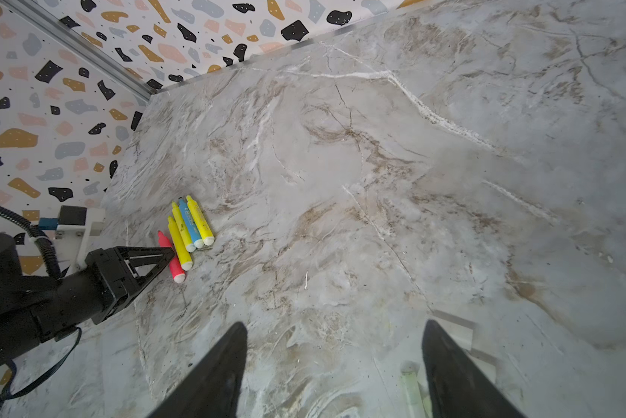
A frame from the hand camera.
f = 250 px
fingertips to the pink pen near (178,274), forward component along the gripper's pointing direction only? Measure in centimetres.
Approx. 23.4 centimetres.
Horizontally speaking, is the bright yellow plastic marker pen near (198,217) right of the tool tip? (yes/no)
No
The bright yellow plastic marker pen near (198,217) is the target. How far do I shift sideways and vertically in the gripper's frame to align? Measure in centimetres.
You'd move 21.8 centimetres left and 13.7 centimetres down.
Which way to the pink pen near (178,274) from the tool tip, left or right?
From what I can see, left.
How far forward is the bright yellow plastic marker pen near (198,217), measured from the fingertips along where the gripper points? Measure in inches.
Still 11.4 inches.
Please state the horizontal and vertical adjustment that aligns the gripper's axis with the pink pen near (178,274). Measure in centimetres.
You'd move 23.6 centimetres left and 19.6 centimetres down.
